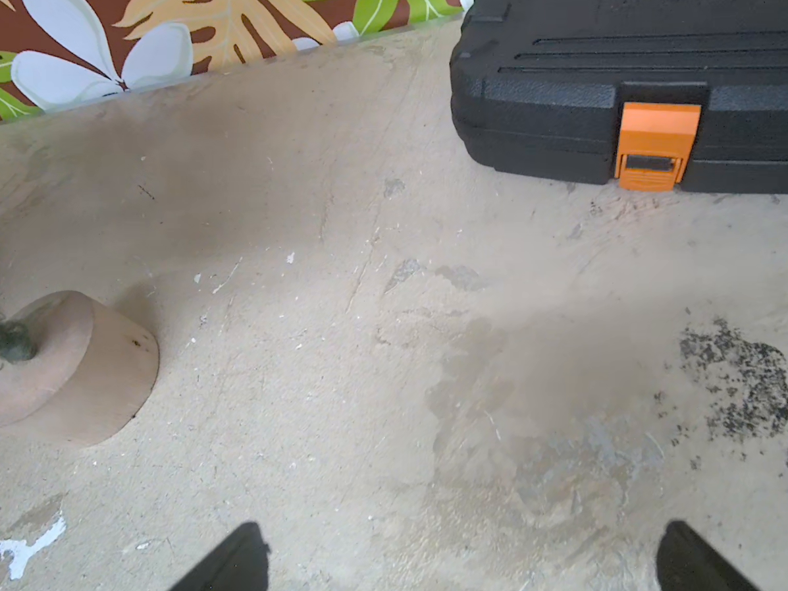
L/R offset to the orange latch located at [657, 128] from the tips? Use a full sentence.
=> Compared with the fingertips, the orange latch located at [657, 128] sits off to the side by 10.0 cm right.
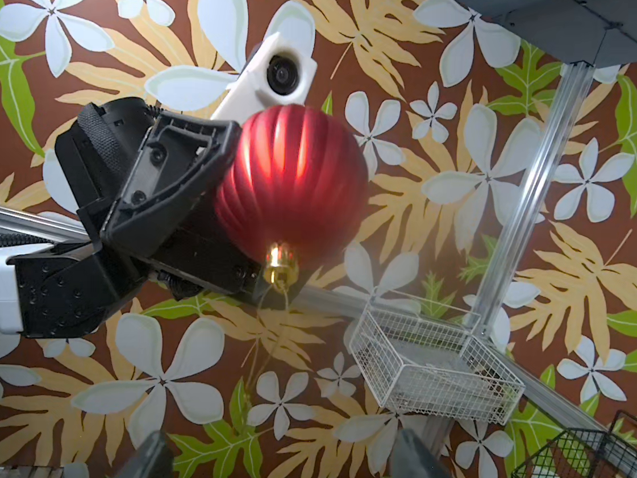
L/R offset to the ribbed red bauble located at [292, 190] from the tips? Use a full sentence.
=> Compared with the fingertips, the ribbed red bauble located at [292, 190] sits off to the side by 0.3 cm right.
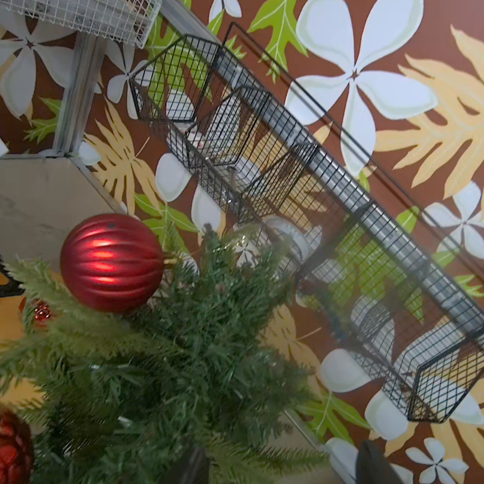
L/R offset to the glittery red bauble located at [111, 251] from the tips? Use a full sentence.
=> Compared with the fingertips, the glittery red bauble located at [111, 251] sits off to the side by 9.6 cm left.
